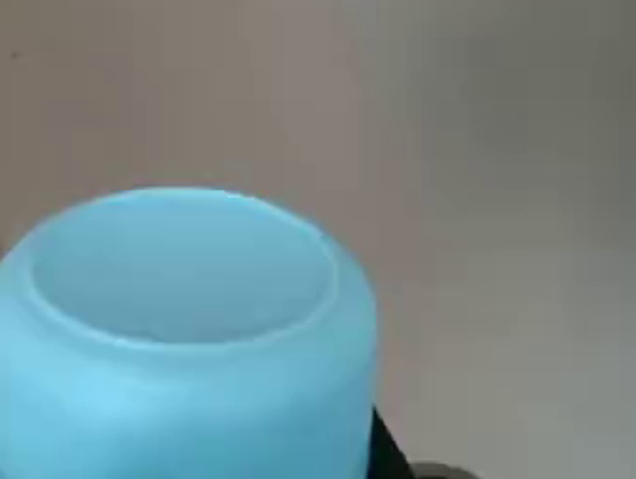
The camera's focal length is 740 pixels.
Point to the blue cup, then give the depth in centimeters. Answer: column 179, row 407, 9.0 centimetres
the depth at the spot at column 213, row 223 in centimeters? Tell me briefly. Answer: Approximately 11.8 centimetres.
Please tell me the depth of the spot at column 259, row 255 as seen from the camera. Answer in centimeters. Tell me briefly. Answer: About 11.2 centimetres from the camera.
